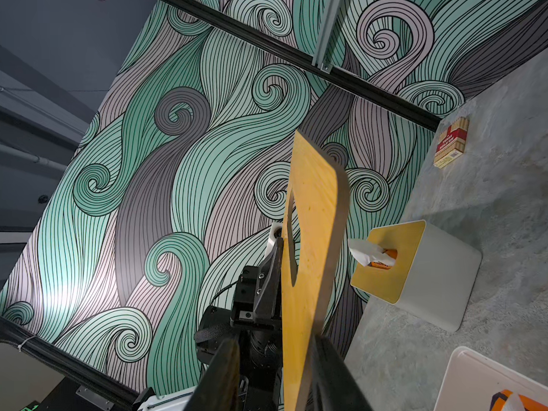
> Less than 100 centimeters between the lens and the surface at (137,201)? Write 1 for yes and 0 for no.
1
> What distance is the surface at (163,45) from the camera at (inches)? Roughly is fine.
31 inches.
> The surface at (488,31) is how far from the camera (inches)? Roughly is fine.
19 inches.
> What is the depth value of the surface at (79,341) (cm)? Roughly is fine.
71 centimeters.
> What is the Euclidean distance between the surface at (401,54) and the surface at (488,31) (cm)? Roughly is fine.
18 centimeters.
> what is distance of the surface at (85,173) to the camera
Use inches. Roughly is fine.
30 inches.
